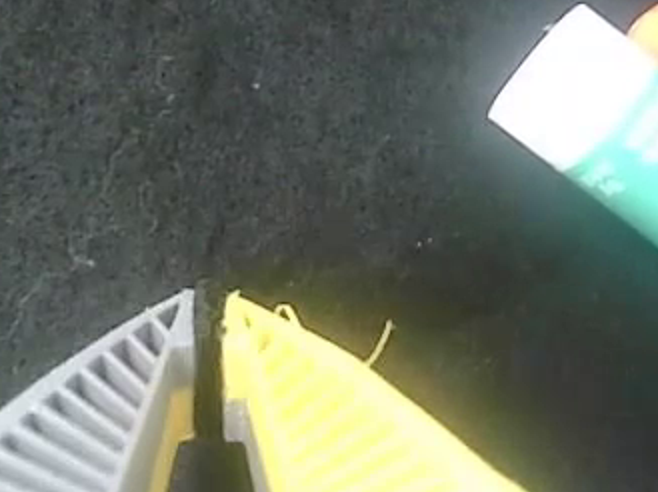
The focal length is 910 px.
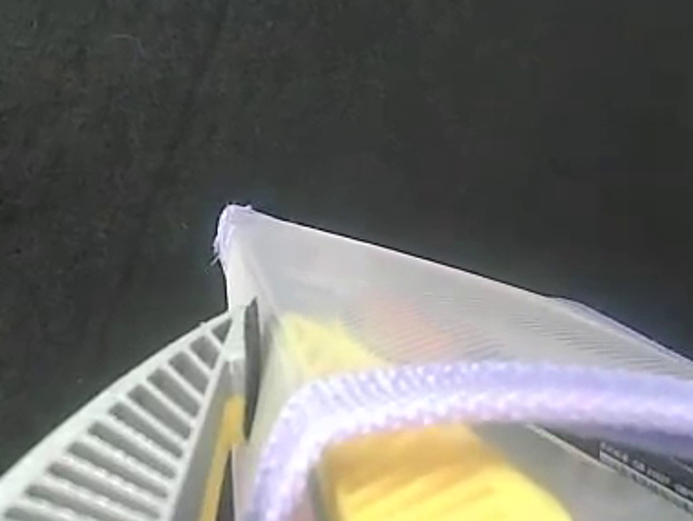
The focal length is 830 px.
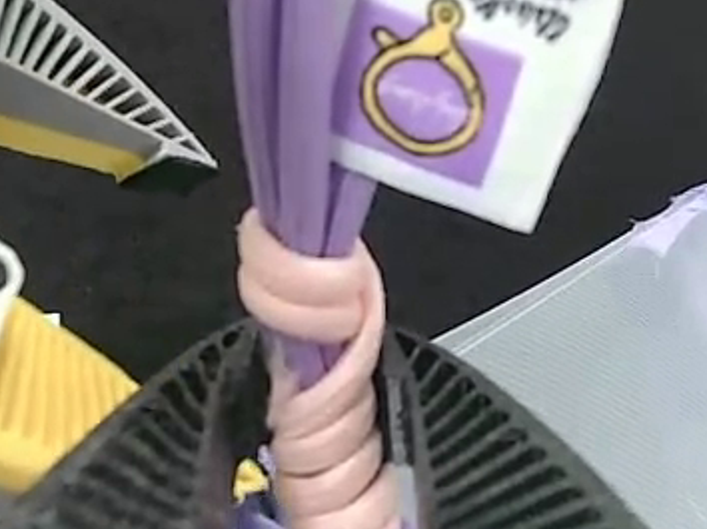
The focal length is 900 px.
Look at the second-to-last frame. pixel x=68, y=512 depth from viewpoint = 0.086 metres
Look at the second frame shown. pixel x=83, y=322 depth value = 0.244 metres
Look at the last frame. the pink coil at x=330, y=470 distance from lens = 0.123 metres
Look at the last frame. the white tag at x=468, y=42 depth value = 0.093 metres
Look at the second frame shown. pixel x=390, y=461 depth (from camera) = 0.093 metres
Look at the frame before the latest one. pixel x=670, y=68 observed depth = 0.258 metres
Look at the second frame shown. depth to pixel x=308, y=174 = 0.249 metres
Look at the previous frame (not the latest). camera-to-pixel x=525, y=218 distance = 0.256 metres
